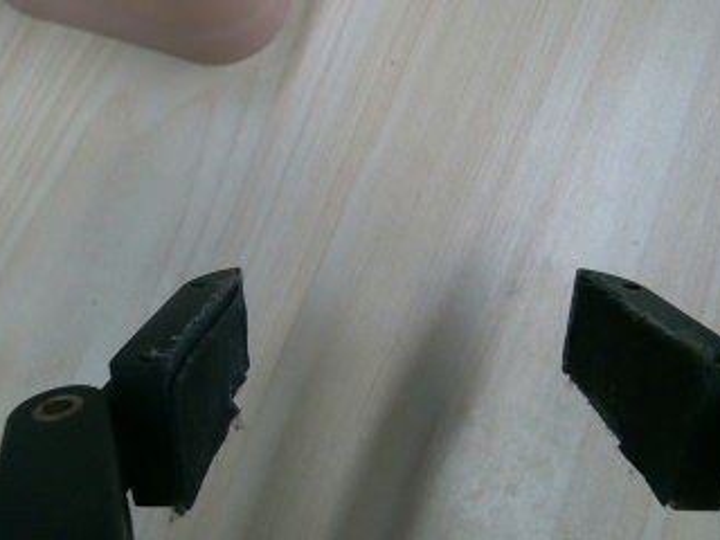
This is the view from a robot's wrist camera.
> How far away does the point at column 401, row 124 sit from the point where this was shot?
about 0.138 m
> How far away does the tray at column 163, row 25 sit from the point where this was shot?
about 0.124 m
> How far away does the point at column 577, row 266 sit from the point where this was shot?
about 0.135 m
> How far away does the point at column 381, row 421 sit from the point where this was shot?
about 0.129 m
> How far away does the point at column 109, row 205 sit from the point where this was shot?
about 0.132 m
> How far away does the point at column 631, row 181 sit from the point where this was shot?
about 0.139 m
